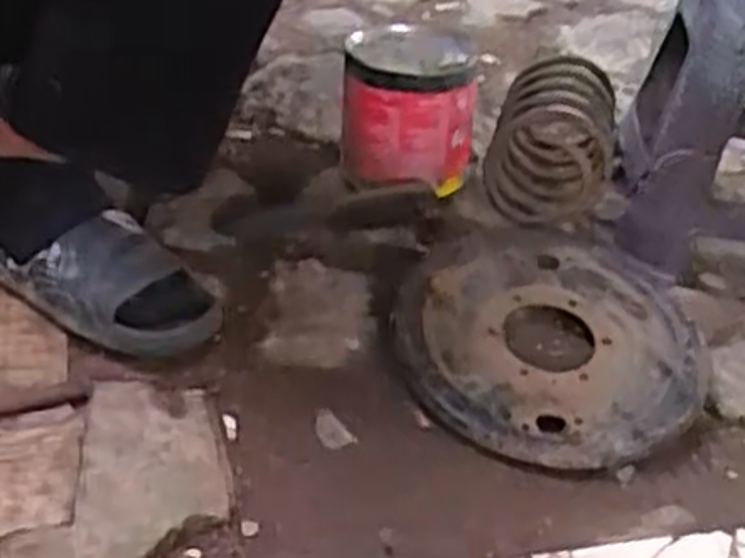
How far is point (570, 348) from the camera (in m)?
1.08
